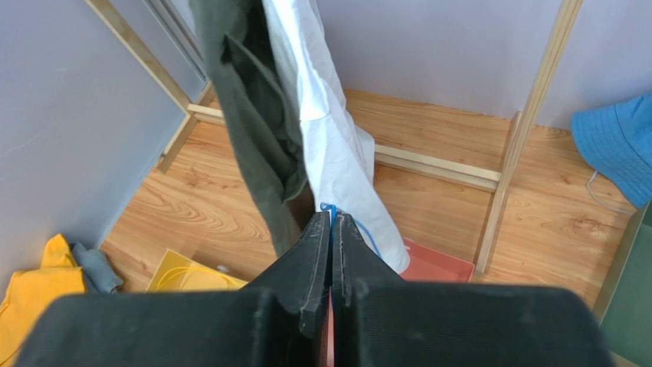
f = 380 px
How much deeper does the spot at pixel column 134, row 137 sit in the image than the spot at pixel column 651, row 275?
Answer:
28.9 cm
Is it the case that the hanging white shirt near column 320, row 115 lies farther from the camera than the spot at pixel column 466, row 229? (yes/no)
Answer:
No
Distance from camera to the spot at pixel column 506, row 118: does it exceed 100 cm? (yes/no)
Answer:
No
